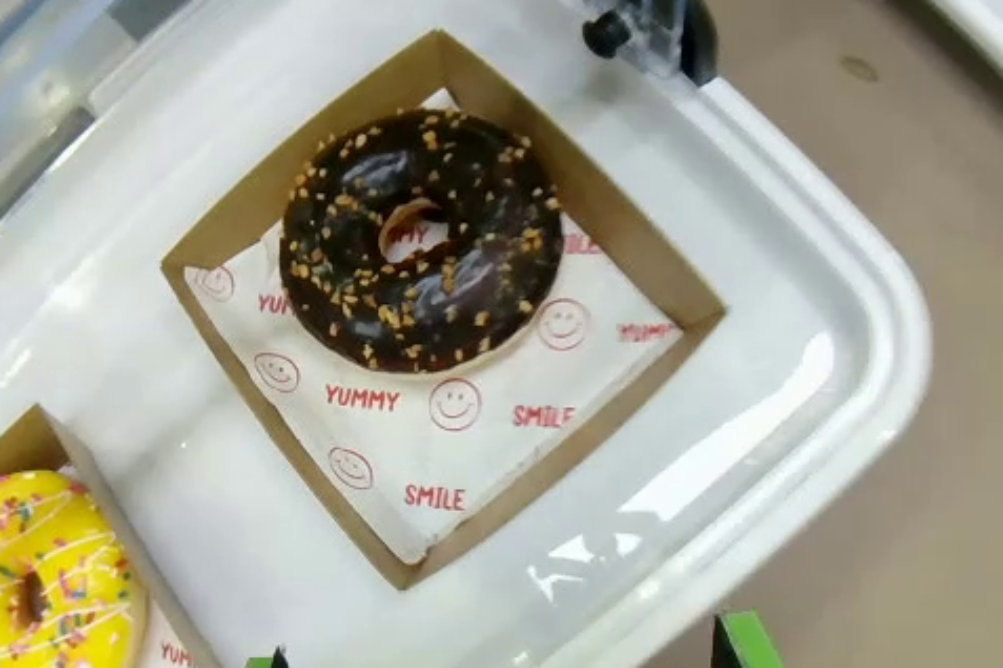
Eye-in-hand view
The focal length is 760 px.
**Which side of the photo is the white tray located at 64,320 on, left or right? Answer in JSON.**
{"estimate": "left"}

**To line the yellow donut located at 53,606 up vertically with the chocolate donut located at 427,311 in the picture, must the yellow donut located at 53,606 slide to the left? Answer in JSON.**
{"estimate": "no"}

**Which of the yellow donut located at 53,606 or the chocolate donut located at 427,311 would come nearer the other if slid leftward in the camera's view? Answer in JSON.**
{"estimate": "the chocolate donut"}

